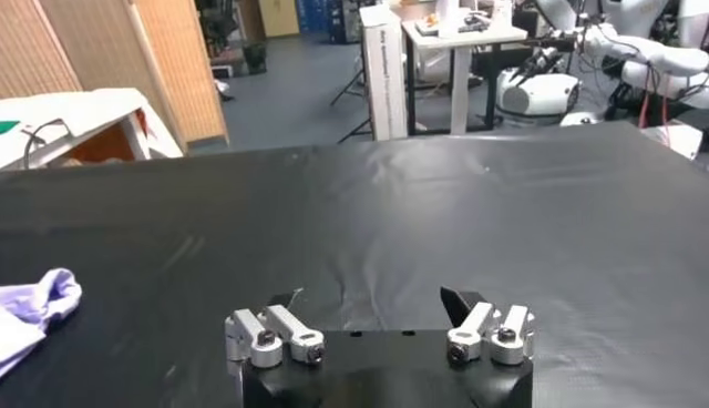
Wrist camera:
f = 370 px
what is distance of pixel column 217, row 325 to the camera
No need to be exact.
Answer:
Its depth is about 28 centimeters.
